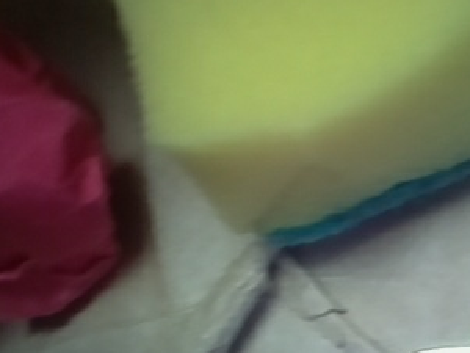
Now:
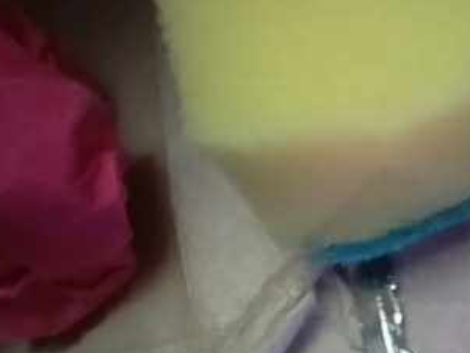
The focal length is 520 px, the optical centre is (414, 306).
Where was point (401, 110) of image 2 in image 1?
[311, 116]
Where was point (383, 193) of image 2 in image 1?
[310, 184]
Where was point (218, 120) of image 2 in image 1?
[172, 127]
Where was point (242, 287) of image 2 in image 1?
[209, 271]
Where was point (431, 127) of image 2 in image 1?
[337, 129]
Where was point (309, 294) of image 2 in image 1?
[262, 273]
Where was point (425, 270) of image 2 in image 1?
[365, 254]
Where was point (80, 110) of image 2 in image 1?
[69, 123]
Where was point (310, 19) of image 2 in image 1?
[242, 48]
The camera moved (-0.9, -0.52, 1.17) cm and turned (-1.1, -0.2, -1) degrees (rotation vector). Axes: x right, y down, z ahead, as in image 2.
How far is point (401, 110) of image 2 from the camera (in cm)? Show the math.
Match in image 1: (311, 116)
Lens distortion: small
With the camera's turn undone = (311, 116) rotated by (1.1, 0.2, 1) degrees = (316, 103)
Shift in x = 316 - 401 = -85 px
Pixels from centre = 316 - 414 = -98 px
Depth = (focal length · move right - pixels from centre · move ahead) / shift = (520 · (-0.9) - (-98) · 1.17) / (-85) = (-468 - (-114.66)) / (-85) = -353.34 / (-85) = 4.2 cm
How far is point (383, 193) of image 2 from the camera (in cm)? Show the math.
Match in image 1: (310, 184)
Lens distortion: small
With the camera's turn undone = (310, 184) rotated by (1.1, 0.2, 1) degrees = (314, 172)
Shift in x = 314 - 383 = -69 px
Pixels from centre = 314 - 414 = -100 px
Depth = (focal length · move right - pixels from centre · move ahead) / shift = (520 · (-0.9) - (-100) · 1.17) / (-69) = (-468 - (-117)) / (-69) = -351 / (-69) = 5.1 cm
